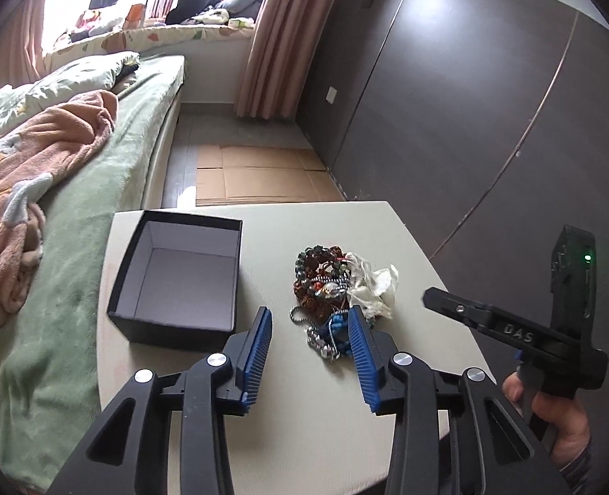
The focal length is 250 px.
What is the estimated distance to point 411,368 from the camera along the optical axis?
2.80 inches

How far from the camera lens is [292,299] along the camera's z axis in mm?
268

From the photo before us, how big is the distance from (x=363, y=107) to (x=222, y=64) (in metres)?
0.997

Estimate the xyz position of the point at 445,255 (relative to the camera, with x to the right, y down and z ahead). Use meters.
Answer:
(0.445, 0.024, 0.704)

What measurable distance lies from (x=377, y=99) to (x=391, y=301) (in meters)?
0.980

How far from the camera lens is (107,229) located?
25.8 centimetres

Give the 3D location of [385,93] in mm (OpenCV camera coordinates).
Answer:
(333, -637, 857)

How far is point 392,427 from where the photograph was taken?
0.191m

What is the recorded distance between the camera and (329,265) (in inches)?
11.15

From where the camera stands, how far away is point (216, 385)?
0.069 metres

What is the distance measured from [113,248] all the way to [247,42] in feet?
5.278

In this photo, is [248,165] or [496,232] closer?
[496,232]

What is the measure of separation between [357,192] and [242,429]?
3.549ft

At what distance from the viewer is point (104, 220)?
0.263m

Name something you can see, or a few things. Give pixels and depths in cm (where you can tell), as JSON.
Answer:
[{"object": "table", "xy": [308, 416], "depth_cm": 18.8}, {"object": "bed", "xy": [83, 192]}, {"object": "open black box", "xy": [182, 282], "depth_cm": 23.8}]

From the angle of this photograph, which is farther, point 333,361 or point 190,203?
point 190,203

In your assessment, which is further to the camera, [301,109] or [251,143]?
[301,109]

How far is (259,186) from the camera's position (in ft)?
3.656
